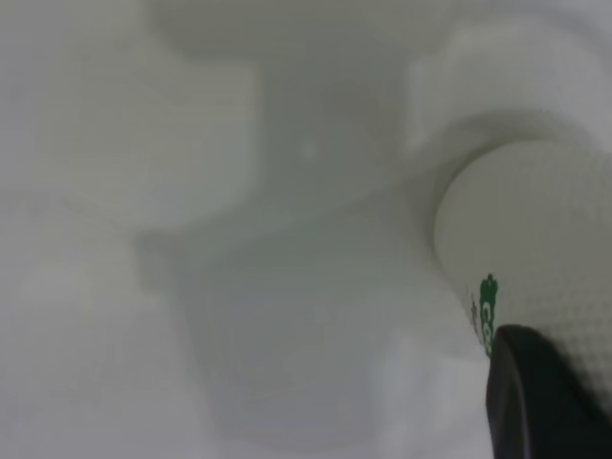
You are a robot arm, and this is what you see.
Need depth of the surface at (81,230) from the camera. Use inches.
about 8.5in
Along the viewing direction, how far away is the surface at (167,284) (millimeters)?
about 222mm
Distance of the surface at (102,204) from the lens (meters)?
about 0.213m
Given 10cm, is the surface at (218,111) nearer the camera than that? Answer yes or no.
no
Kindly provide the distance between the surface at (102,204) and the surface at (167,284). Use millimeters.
about 38mm
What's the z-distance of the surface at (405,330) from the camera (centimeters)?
about 23.3cm
